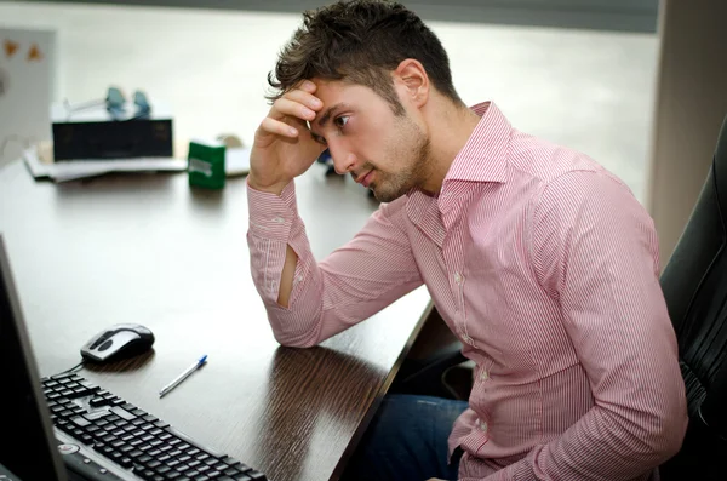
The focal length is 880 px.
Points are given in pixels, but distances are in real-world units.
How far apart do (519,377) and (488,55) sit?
2725 millimetres

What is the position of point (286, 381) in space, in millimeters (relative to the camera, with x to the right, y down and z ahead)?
(-112, 204, 1278)

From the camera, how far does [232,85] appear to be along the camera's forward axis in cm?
393

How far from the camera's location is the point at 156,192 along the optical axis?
207cm

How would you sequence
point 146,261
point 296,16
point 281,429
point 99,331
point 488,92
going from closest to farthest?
point 281,429, point 99,331, point 146,261, point 296,16, point 488,92

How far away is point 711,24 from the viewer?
210cm

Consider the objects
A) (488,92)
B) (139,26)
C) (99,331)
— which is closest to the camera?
(99,331)

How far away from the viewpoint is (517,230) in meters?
1.16

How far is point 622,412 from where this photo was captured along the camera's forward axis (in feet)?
3.44

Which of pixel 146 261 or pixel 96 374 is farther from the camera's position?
pixel 146 261

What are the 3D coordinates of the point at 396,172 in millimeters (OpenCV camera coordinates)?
(49, -99, 1285)

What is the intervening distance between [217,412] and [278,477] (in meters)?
0.17

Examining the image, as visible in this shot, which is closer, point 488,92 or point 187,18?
point 488,92

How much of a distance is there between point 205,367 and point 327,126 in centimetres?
40

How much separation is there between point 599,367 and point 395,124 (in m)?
0.44

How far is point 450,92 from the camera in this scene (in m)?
1.31

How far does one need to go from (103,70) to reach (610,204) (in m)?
3.31

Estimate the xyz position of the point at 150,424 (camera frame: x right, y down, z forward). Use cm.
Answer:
(-26, 23, 108)

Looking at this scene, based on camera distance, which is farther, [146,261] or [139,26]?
[139,26]

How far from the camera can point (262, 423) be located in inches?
45.4

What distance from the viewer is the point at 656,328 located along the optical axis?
103cm

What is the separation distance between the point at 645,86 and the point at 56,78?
2.40 m

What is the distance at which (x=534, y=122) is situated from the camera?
3547 mm
